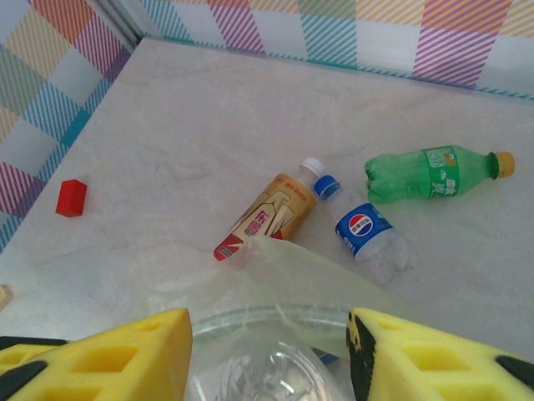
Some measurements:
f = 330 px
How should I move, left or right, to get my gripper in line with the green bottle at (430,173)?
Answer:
right
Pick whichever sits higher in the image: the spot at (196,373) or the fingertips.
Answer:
the fingertips
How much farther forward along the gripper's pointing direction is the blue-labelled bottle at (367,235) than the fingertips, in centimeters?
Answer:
24.5
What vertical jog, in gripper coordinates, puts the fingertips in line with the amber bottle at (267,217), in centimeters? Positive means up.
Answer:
-12.2
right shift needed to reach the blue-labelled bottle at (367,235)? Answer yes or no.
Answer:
yes
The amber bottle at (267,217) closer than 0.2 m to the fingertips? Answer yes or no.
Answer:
no
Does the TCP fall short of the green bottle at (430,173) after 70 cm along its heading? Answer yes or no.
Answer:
no
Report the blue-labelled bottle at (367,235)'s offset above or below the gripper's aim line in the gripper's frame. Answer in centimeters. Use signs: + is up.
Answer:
-12.3
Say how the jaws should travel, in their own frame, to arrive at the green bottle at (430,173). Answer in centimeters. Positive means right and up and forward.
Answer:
[18.7, -6.3, 28.1]
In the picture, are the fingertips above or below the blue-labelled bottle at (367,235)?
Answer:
below
